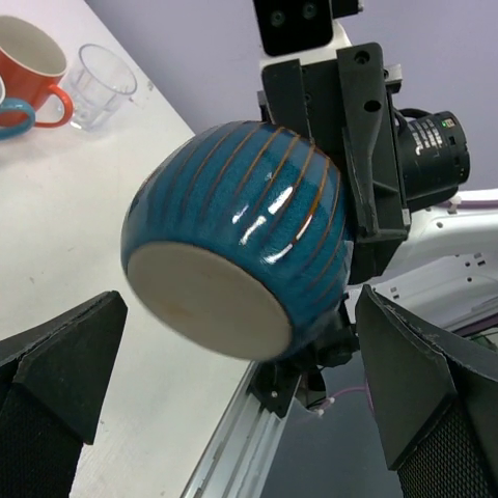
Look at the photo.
In the OpenGL convention, where the camera looks down the negative z axis, which object has the more negative z value, the orange mug @ (x=35, y=82) or the dark-blue mug @ (x=238, y=244)? Format: JSON -> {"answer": "the orange mug"}
If I put my fingers on the left side of the orange mug @ (x=35, y=82), from the camera's view, are they between the orange mug @ (x=35, y=82) and the dark-blue mug @ (x=238, y=244)? Format: JSON -> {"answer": "no"}
Sweeping your gaze from the left side of the picture, which of the orange mug @ (x=35, y=82) or the dark-blue mug @ (x=238, y=244) would you notice earlier? Format: JSON -> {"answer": "the orange mug"}
